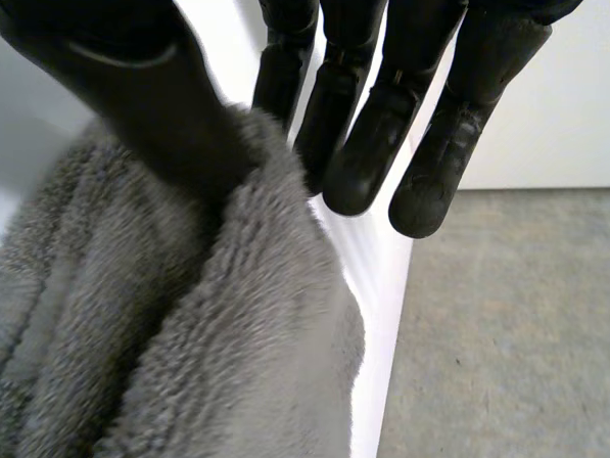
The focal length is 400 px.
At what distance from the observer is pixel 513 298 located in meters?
0.67

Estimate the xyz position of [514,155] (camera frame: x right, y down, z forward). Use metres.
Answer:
(0.374, -0.131, 0.725)

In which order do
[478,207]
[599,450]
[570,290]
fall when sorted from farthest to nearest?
[478,207] → [570,290] → [599,450]

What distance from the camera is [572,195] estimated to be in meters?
0.75

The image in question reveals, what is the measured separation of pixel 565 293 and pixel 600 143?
0.25 m

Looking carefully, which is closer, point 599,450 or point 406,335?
point 599,450

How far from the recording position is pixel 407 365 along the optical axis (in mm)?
652

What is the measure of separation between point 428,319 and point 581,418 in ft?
0.78

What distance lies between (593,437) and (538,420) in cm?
5.9

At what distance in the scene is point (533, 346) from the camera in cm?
61.0

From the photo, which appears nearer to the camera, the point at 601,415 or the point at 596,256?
the point at 601,415

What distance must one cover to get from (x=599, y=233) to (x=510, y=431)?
1.219 ft

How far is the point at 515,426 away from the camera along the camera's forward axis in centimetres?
55.3

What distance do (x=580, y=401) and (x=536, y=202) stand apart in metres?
0.36

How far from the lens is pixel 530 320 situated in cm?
63.5

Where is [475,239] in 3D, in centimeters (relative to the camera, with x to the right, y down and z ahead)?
(31.8, 2.0, 75.8)

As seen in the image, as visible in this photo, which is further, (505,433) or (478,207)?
(478,207)

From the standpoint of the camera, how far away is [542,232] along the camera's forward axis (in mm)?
723

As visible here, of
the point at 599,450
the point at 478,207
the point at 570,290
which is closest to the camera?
the point at 599,450

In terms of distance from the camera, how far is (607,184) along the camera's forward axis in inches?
28.23

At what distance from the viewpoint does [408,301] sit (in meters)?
0.72

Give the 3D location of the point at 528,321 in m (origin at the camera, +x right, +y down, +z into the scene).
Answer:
(0.350, 0.145, 0.635)

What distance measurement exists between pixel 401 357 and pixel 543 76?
0.48m
